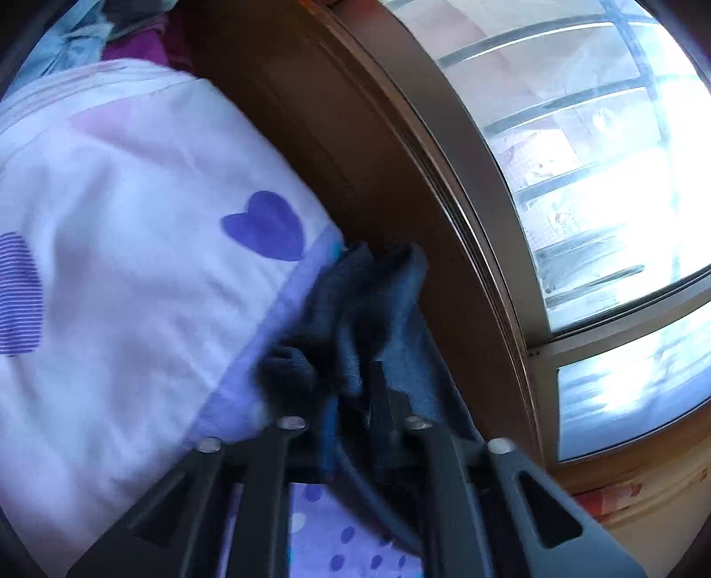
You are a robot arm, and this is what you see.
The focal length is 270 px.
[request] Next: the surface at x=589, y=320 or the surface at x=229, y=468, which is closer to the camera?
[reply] The surface at x=229, y=468.
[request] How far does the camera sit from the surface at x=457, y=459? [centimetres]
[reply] 6.1 cm.
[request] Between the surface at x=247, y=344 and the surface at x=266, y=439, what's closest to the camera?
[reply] The surface at x=266, y=439.
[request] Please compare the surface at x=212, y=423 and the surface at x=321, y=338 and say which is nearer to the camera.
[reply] The surface at x=212, y=423.
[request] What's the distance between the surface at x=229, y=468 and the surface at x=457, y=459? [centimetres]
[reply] 6.5 cm.
